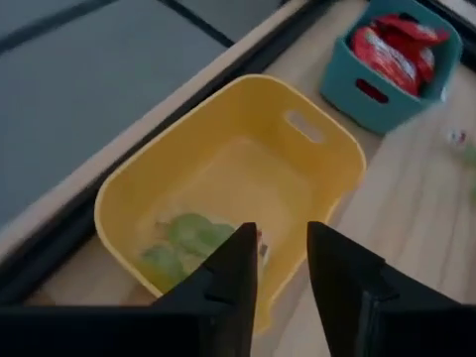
Q1. Scanning this image left to right, as in English, would you reach the teal bin located at (379, 115) before or after the centre?
A1. after

Q2. Taking x to grow rightward, would the offset dx = x_object - x_centre for the teal bin located at (379, 115) be positive or negative?
A2. positive

